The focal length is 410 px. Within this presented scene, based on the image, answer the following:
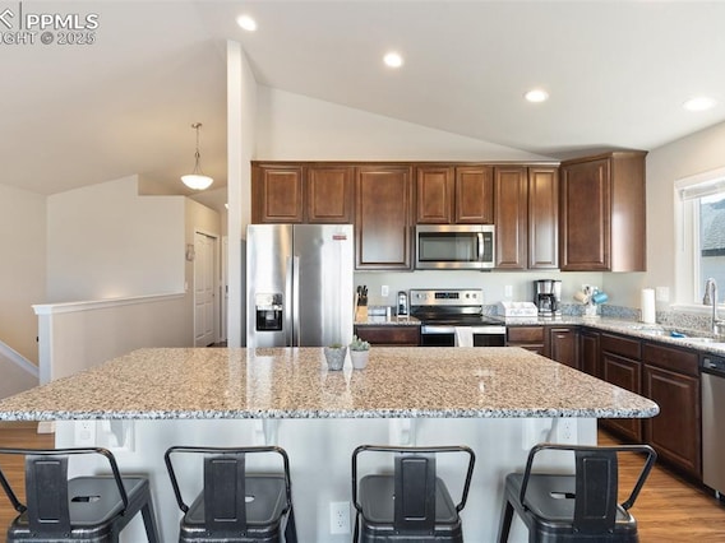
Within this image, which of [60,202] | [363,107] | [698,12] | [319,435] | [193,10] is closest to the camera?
[319,435]

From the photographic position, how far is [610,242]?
3689 mm

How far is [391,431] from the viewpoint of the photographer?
62.9 inches

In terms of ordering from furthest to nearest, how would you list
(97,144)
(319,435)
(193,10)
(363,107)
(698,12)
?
(97,144) → (363,107) → (193,10) → (698,12) → (319,435)

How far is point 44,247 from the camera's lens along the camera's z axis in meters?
6.28

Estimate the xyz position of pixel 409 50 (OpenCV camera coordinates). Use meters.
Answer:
(0.33, -1.58, 2.96)

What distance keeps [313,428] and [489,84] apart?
2833 mm

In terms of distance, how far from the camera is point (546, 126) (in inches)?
143

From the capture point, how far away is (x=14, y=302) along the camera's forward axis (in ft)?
18.4

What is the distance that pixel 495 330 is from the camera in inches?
143

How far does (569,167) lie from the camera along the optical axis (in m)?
3.92

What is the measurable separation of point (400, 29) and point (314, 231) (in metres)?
1.55

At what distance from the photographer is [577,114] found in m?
3.31

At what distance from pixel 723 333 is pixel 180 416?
348 cm

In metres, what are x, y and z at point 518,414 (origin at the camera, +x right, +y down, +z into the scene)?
(0.47, 0.43, 1.26)

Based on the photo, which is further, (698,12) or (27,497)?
(698,12)

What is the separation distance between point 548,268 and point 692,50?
2.02 metres

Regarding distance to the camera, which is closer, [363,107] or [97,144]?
[363,107]

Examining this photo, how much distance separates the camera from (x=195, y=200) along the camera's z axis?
7.51 m

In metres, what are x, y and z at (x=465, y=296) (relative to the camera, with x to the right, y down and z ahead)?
(1.04, 0.25, 4.23)

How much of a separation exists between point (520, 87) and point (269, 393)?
2.91 meters

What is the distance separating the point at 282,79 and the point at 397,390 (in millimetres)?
3461

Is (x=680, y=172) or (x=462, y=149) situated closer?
(x=680, y=172)
